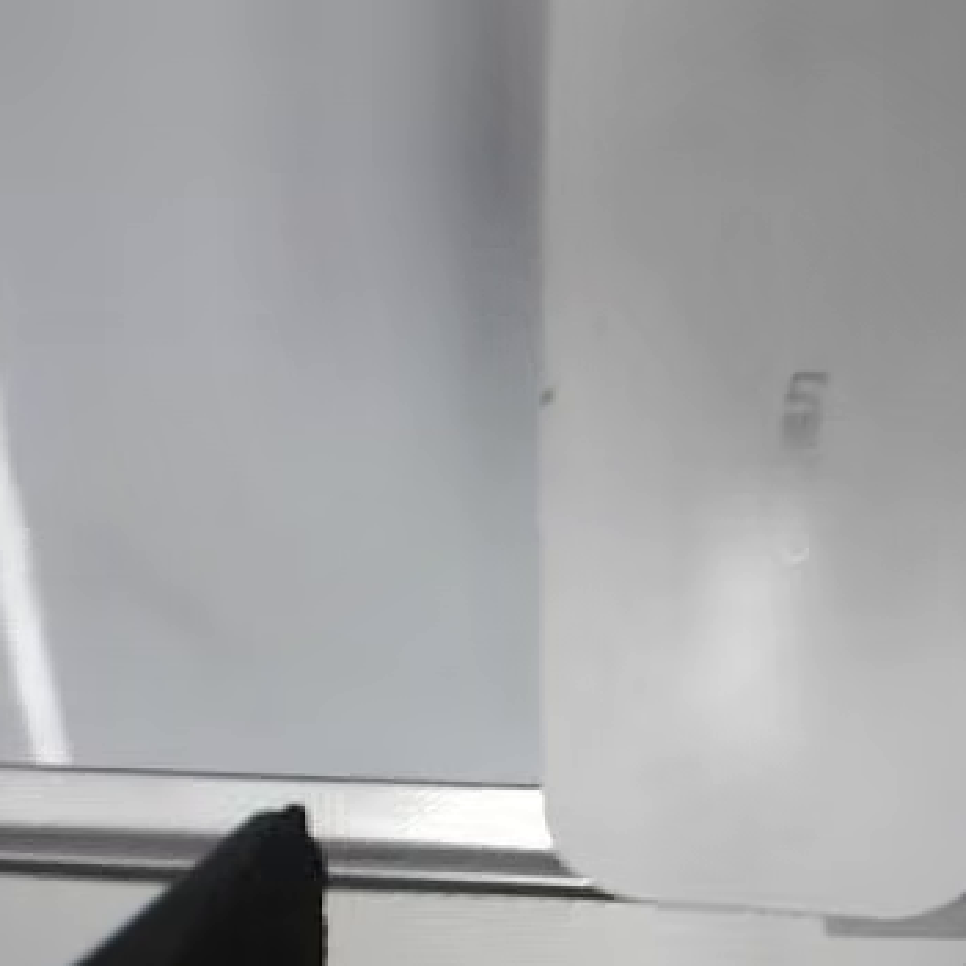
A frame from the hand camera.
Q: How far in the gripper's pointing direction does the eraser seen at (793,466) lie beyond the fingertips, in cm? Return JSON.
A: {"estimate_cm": 5.3}
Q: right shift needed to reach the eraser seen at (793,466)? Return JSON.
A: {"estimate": true}
